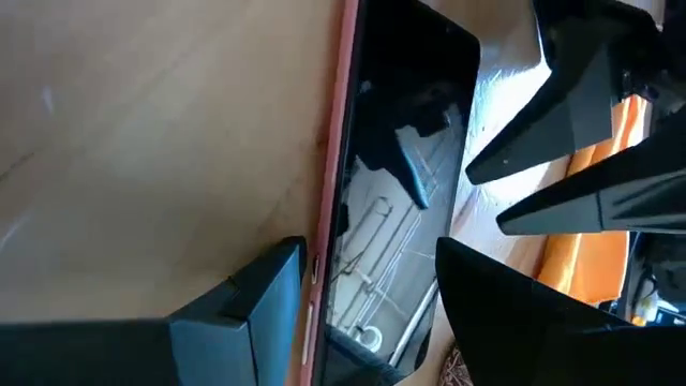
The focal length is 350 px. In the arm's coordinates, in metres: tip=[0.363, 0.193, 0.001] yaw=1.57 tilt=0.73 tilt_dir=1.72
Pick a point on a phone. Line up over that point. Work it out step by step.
Phone: pixel (397, 193)
Spot straight below the gripper: (354, 242)
Gap right in the image ≈ 0.021 m
Gap up in the image ≈ 0.013 m
Image right, in the arm's axes = (cos(yaw), sin(yaw)) = (cos(1.57), sin(1.57)) = (0.001, 1.000)
Image up, in the arm's axes = (-sin(yaw), cos(yaw)) = (-1.000, 0.001)
Move = gap right × image right + gap up × image up = 0.021 × (0.001, 1.000) + 0.013 × (-1.000, 0.001) = (-0.013, 0.021) m
Target = tip + move = (0.363, 0.193) + (-0.013, 0.021) = (0.350, 0.214) m
Length of the move = √((-0.013)² + 0.021²) = 0.025 m
Lined up to begin with (within 0.02 m)? 0.025 ≥ 0.02, so no
